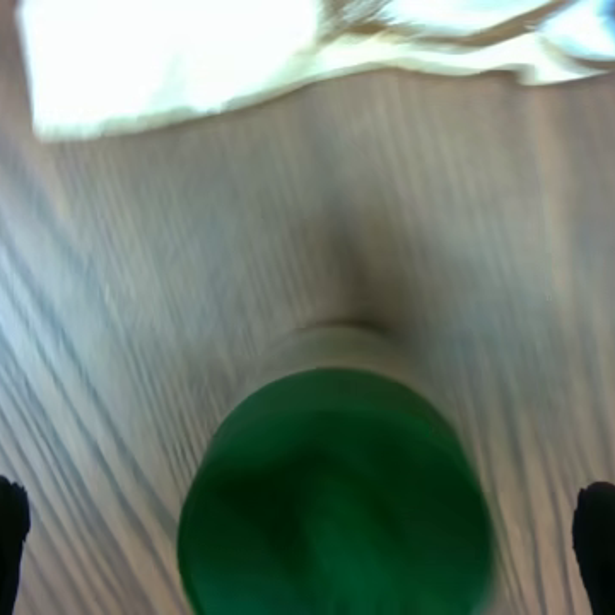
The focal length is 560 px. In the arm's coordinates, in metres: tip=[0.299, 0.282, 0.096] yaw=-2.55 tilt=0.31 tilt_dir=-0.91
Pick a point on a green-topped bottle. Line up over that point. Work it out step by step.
Green-topped bottle: at (332, 480)
Spot straight below the gripper: (311, 486)
Gap right in the image ≈ 0.004 m
Gap up in the image ≈ 0.001 m
Image right, in the arm's axes = (cos(yaw), sin(yaw)) = (cos(-2.55), sin(-2.55)) = (-0.830, -0.558)
Image up, in the arm's axes = (-sin(yaw), cos(yaw)) = (0.558, -0.830)
Move = gap right × image right + gap up × image up = 0.004 × (-0.830, -0.558) + 0.001 × (0.558, -0.830) = (-0.003, -0.003) m
Target = tip + move = (0.299, 0.282) + (-0.003, -0.003) = (0.296, 0.279) m
Length of the move = √((-0.003)² + (-0.003)²) = 0.004 m
Lined up already (within 0.02 m)? 0.004 < 0.02, so yes
